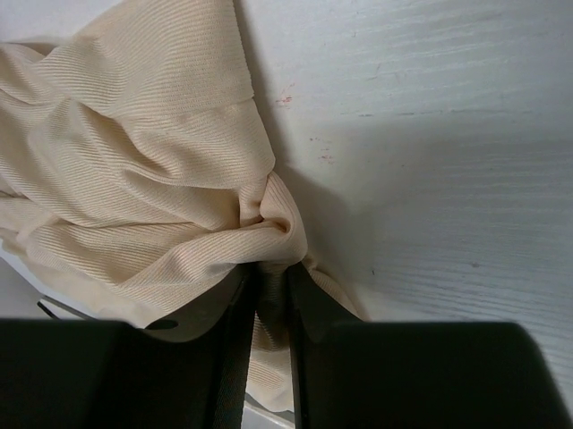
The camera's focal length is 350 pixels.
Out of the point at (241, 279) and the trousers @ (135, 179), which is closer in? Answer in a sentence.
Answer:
When the point at (241, 279) and the trousers @ (135, 179) are compared by distance to the camera, the closer is the point at (241, 279).
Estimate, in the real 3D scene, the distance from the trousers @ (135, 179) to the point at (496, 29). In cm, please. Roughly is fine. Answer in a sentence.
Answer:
The segment joining the trousers @ (135, 179) and the point at (496, 29) has a length of 12 cm.
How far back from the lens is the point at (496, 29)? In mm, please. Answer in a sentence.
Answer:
The point at (496, 29) has a depth from the camera of 68 mm.
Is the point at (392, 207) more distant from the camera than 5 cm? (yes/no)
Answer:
Yes
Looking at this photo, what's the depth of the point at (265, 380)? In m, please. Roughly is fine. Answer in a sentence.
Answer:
Seen from the camera, the point at (265, 380) lies at a depth of 0.16 m.
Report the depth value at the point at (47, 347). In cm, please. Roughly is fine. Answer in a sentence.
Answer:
The distance between the lens and the point at (47, 347) is 3 cm.
